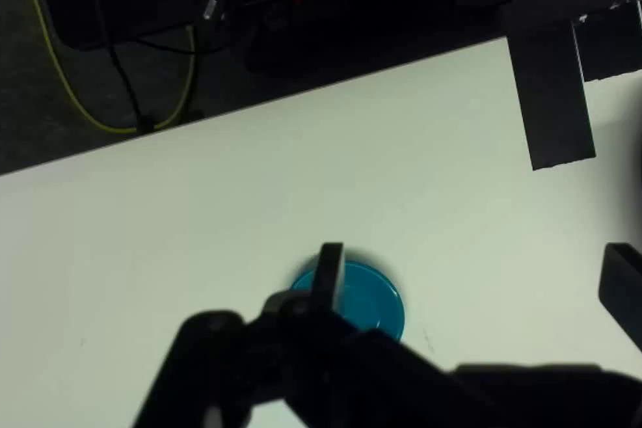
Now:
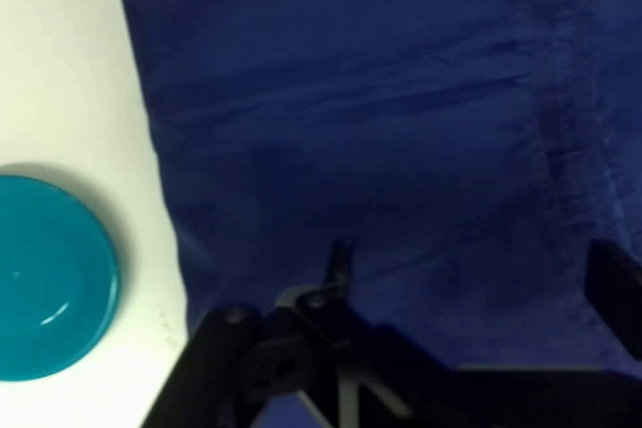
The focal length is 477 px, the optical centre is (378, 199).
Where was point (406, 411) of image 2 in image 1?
on the gripper
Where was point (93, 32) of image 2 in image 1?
[373, 164]
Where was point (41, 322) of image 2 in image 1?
hidden
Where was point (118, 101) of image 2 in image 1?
[390, 204]
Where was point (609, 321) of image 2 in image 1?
on the gripper
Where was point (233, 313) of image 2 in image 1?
on the gripper
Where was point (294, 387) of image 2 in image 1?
on the gripper
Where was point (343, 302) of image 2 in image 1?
on the gripper
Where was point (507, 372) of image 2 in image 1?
on the gripper
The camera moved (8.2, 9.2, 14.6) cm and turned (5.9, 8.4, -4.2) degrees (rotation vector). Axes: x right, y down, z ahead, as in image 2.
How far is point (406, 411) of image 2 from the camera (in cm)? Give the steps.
Same point in image 1: it moves with the camera, so can't triangulate
Depth ≈ 8.0 cm
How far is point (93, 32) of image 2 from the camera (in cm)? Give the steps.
Same point in image 1: (373, 164)
Lens distortion: small
Corrected for the turn = (373, 164) rotated by (-5.9, -8.4, 4.2) degrees = (303, 210)
Disparity in x = 303 - 93 = 210 px
Pixels from centre = 303 - 378 = -75 px
Depth = (focal length · move right - pixels from centre · move ahead) / disparity = (477 · 8.2 - (-75) · 14.6) / 210 = (3911.4 - (-1095)) / 210 = 5006.4 / 210 = 23.8 cm
